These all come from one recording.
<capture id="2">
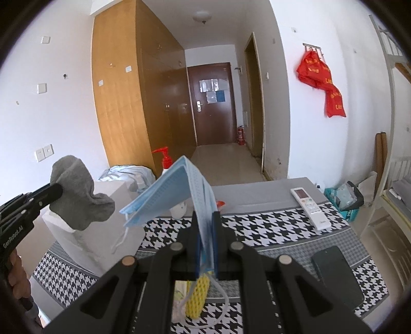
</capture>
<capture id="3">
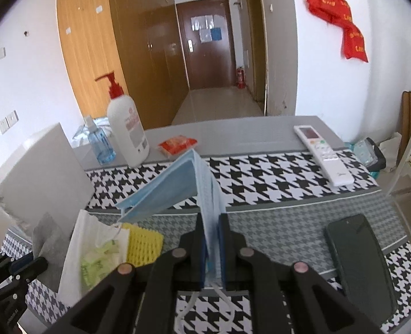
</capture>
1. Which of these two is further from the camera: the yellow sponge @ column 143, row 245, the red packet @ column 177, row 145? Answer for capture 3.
Looks like the red packet.
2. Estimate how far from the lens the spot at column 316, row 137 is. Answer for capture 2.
Close to 1.129 metres.
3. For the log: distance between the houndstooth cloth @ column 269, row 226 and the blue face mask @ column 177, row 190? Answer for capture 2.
0.305 metres
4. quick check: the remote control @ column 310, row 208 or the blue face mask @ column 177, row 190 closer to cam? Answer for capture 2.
I'd say the blue face mask.
